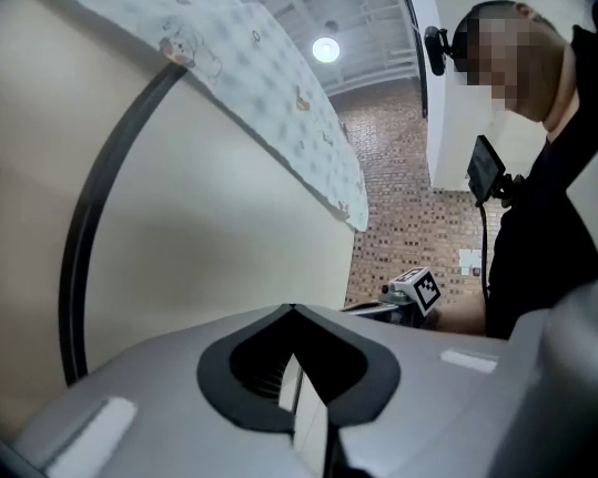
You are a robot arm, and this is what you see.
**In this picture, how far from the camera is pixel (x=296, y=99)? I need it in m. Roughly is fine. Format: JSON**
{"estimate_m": 0.36}

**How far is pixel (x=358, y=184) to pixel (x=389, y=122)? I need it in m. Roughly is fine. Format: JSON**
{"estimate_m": 2.83}

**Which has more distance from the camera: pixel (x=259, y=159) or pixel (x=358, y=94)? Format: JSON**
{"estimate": "pixel (x=358, y=94)"}

